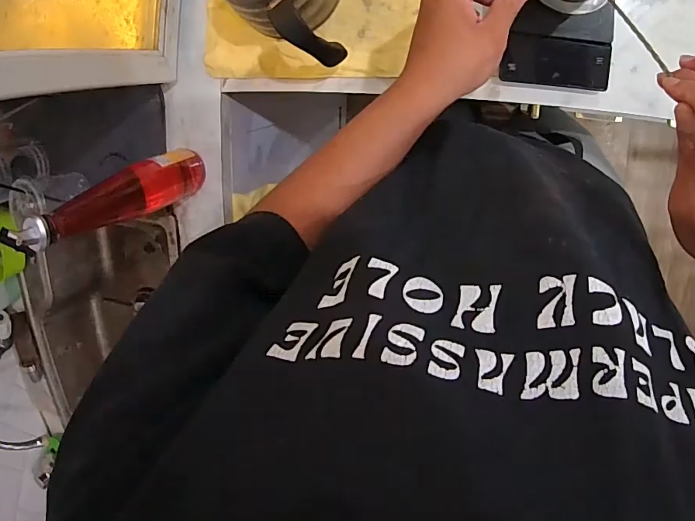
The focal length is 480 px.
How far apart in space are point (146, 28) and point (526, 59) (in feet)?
1.46

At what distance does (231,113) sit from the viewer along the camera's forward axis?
1.995ft

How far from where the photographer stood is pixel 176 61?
0.56 metres

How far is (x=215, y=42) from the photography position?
539 mm

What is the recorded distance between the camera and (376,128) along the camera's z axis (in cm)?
34.9

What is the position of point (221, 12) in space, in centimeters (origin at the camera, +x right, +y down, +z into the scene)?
(-16.9, -30.4, 52.9)

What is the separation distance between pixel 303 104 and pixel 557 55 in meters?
0.46

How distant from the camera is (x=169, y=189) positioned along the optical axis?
1.859 feet

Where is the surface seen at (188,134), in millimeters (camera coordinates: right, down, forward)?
(-217, -161, 600)

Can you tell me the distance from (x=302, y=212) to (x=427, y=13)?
18.5 cm

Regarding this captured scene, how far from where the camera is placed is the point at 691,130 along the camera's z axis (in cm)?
20.4

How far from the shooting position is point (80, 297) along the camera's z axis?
87.8 cm

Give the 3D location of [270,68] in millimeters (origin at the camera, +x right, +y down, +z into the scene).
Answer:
(-99, -230, 544)

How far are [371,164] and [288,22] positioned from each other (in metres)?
0.17

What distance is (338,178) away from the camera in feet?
1.17

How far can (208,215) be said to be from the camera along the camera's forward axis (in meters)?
0.63
